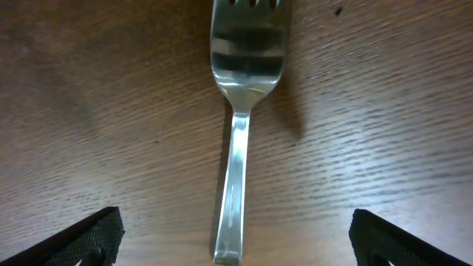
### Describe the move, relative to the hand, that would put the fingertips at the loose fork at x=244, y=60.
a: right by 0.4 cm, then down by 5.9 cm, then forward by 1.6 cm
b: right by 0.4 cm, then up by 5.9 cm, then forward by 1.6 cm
b

